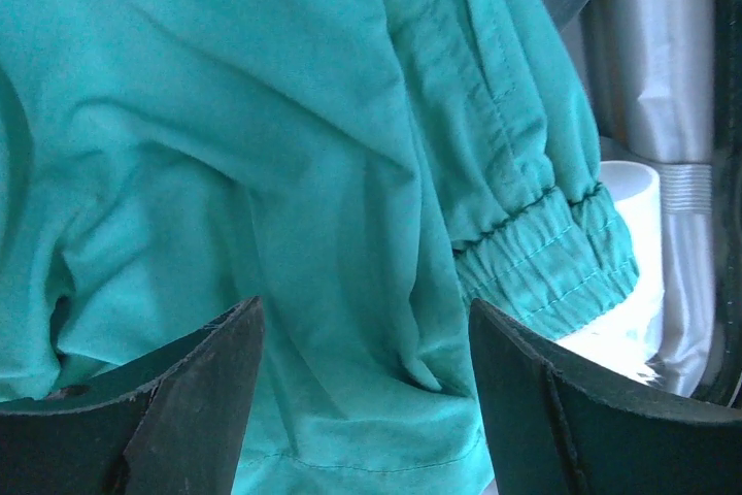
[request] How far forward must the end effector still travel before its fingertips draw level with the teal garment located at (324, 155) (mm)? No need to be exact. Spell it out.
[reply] thirty-five millimetres
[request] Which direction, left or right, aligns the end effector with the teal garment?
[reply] left
